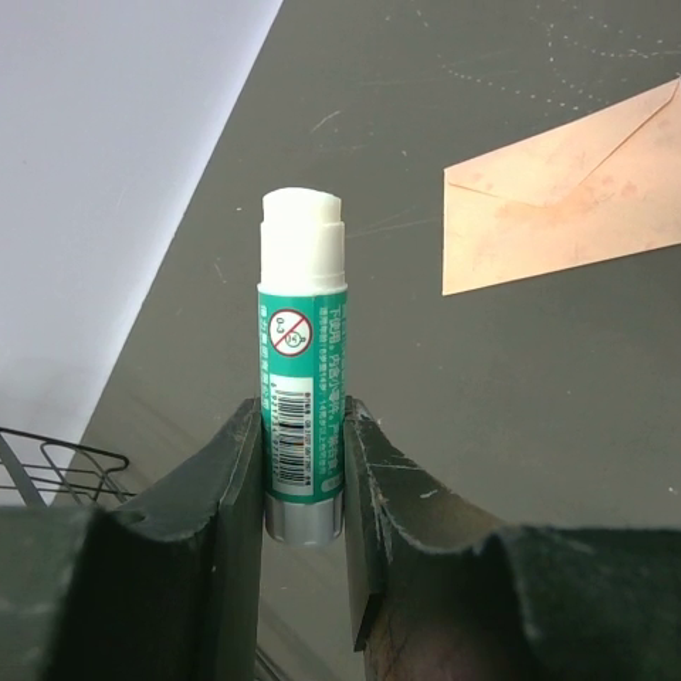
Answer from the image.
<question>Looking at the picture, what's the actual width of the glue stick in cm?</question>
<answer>The glue stick is approximately 1.8 cm in width.</answer>
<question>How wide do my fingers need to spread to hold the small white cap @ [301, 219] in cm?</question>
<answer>In reality, the small white cap @ [301, 219] is 1.7 cm wide.</answer>
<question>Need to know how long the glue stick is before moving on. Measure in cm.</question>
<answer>The longest visible dimension of the glue stick is 7.8 cm.</answer>
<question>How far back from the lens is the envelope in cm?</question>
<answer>From where the picture was taken, the envelope is about 35.1 cm away.</answer>
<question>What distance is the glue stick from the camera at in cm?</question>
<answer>The range from the camera to the glue stick is 11.4 cm.</answer>
